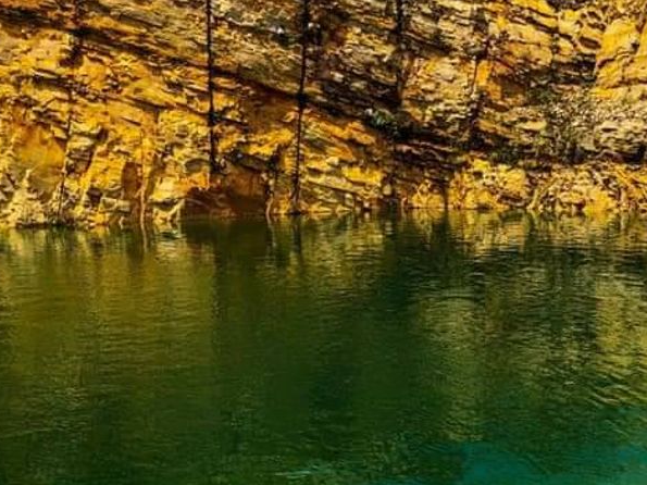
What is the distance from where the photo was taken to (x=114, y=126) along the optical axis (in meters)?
63.6

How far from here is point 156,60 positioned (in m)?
65.8

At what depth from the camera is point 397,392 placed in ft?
69.7

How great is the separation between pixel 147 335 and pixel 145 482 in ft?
37.5

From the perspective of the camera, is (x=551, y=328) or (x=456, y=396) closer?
(x=456, y=396)

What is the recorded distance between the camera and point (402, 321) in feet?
94.7

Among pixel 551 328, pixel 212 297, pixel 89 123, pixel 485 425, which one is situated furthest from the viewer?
pixel 89 123

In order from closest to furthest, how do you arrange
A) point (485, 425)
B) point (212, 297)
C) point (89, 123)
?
point (485, 425)
point (212, 297)
point (89, 123)

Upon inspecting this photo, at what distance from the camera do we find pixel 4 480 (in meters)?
16.3

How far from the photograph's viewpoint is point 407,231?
57312 millimetres

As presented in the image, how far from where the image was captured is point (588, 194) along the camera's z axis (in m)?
68.8

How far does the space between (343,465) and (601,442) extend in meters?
5.64

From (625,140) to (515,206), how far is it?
35.9ft

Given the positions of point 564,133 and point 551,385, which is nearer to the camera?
point 551,385

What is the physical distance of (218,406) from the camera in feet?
66.5

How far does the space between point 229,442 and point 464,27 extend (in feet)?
208

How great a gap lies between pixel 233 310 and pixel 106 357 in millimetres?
6927

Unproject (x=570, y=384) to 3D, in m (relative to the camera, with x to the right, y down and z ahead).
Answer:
(6.53, 3.76, 21.29)

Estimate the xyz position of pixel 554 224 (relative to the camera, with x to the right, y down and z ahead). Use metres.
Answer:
(17.22, -1.38, 60.75)

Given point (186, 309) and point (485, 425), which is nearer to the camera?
point (485, 425)

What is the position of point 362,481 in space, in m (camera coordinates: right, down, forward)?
(0.76, 4.62, 15.95)

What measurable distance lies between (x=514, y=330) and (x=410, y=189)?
47.1m

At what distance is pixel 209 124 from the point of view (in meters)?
66.9
